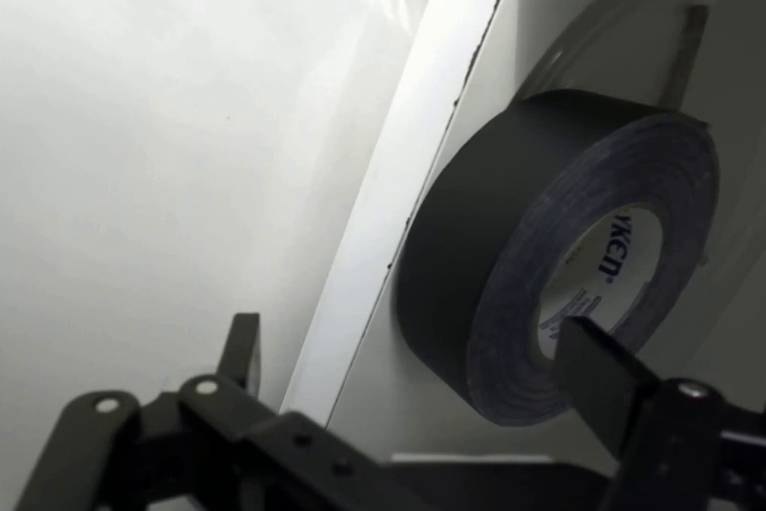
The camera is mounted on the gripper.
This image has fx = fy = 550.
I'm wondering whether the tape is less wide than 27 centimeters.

Yep.

